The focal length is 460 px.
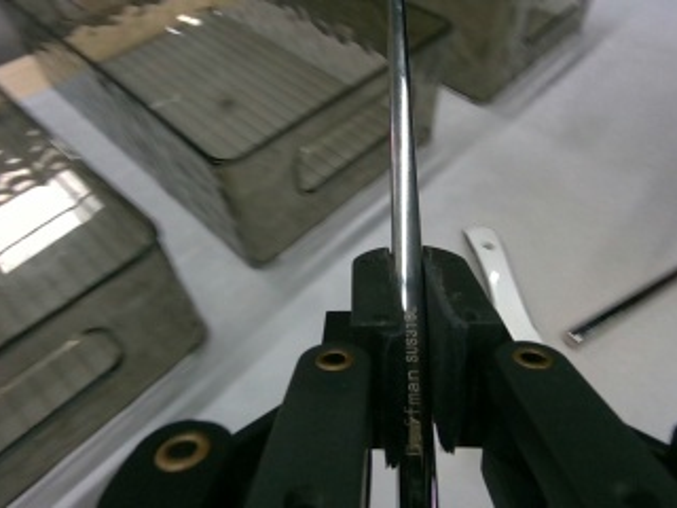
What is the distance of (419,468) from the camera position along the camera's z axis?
8.1 cm

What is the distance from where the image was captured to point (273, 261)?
0.812ft

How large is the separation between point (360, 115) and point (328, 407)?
19.5 centimetres

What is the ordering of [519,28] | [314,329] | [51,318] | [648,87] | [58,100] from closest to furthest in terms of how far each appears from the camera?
[51,318]
[314,329]
[519,28]
[648,87]
[58,100]

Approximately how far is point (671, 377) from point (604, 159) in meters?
0.145

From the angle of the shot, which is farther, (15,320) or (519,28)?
(519,28)

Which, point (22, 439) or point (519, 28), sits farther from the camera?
point (519, 28)

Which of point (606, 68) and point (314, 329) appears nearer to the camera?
point (314, 329)

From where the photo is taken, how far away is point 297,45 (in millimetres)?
352

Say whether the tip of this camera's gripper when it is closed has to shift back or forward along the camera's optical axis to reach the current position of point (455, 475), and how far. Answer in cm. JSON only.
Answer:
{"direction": "forward", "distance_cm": 6.8}

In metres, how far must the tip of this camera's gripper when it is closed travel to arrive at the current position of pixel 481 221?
0.160

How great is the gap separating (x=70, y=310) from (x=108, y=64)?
0.287 metres

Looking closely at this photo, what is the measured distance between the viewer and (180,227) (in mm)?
265

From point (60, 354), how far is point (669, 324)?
260 millimetres

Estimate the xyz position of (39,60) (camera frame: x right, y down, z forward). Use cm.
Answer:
(-20.6, -13.4, 32.8)

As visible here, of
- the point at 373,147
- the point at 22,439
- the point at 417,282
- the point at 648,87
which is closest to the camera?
the point at 417,282

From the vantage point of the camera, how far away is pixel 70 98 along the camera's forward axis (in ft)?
1.071

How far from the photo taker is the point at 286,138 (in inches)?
7.65

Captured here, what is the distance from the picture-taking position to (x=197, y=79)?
34.8cm

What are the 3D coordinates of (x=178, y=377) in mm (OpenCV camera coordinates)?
(-72, 56, 212)

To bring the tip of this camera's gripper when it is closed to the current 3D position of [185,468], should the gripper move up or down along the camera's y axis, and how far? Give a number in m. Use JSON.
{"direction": "down", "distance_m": 0.018}

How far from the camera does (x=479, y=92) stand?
0.312 m

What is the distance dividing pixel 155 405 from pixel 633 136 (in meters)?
0.323

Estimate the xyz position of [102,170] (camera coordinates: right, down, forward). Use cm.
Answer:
(-14.7, -5.2, 29.6)

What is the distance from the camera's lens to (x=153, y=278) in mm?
170

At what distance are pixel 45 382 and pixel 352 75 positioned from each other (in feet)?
0.850

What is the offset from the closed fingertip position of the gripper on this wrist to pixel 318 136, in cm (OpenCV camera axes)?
(-2.6, -6.1, 9.6)
